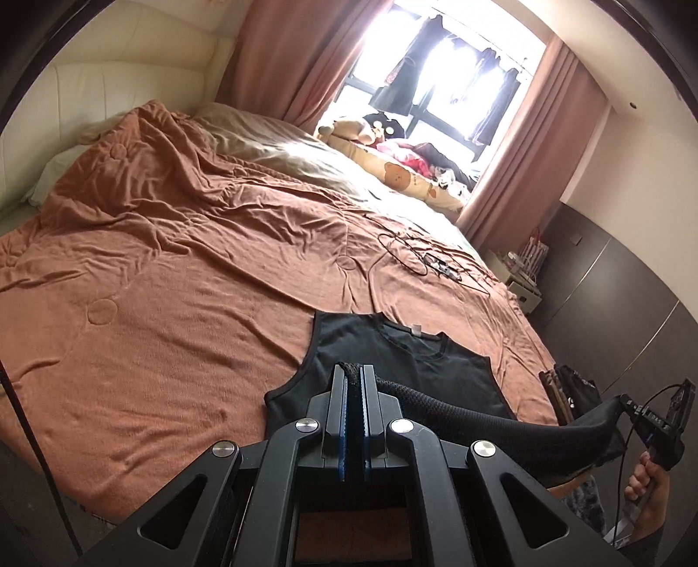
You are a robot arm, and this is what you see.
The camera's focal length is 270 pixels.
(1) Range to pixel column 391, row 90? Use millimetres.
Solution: Roughly 1386 millimetres.
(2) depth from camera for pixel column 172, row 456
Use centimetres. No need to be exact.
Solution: Its depth is about 19 centimetres.
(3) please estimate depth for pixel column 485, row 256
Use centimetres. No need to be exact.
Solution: Depth: 178 centimetres.
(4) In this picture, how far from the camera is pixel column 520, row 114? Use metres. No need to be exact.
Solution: Estimated at 1.15 metres.
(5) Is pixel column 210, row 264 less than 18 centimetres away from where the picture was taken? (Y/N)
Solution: N.
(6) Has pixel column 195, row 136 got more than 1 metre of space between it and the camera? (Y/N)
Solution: N.
